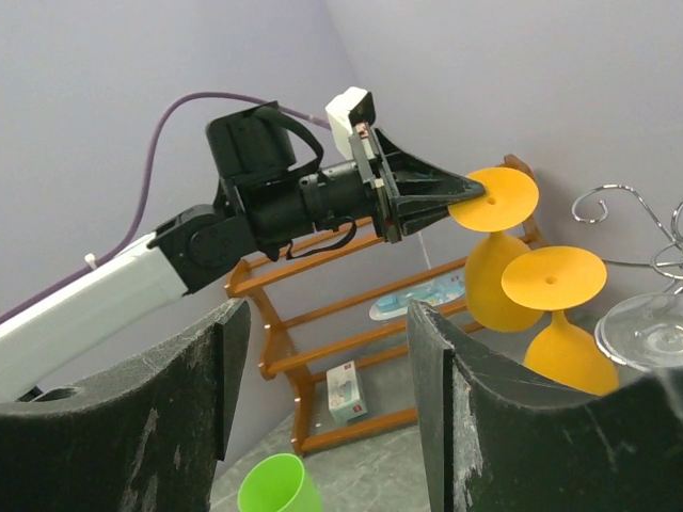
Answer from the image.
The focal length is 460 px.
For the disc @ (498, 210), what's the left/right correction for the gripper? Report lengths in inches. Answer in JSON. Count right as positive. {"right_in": 5.3}
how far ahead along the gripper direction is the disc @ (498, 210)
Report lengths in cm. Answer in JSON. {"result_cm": 19.8}
